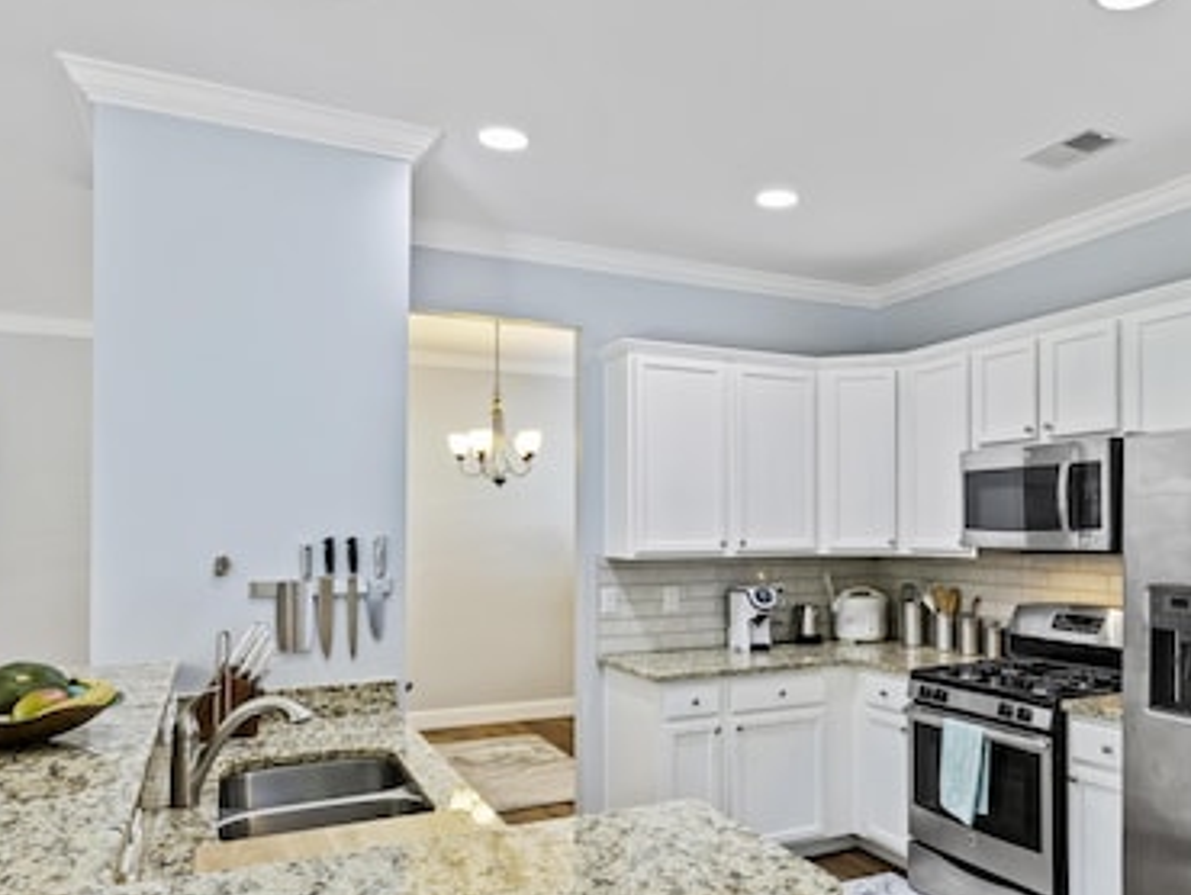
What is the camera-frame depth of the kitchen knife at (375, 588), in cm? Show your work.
Edges: (384, 536), (374, 639)
Real size across the view ≈ 32.7 cm
Apparent size = √((384 − 374)² + (639 − 536)²) = 103 px
Focal length ≈ 1010 px
Distance = focal length × real size ÷ apparent size = 1010 × 32.7 ÷ 103 = 320.7 cm
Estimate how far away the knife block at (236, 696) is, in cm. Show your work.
Edges: (238, 671), (238, 735)
Real size across the view ≈ 16.7 cm
Apparent size = 735 − 671 = 64 px
Distance = focal length × real size ÷ apparent size = 1010 × 16.7 ÷ 64 = 263.5 cm
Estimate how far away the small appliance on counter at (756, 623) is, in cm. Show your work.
Edges: (753, 585), (753, 652)
Real size across the view ≈ 30.3 cm
Apparent size = 652 − 585 = 67 px
Distance = focal length × real size ÷ apparent size = 1010 × 30.3 ÷ 67 = 456.8 cm
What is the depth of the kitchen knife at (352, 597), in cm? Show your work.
Edges: (353, 535), (353, 659)
Real size across the view ≈ 38.4 cm
Apparent size = 659 − 535 = 124 px
Distance = focal length × real size ÷ apparent size = 1010 × 38.4 ÷ 124 = 312.8 cm
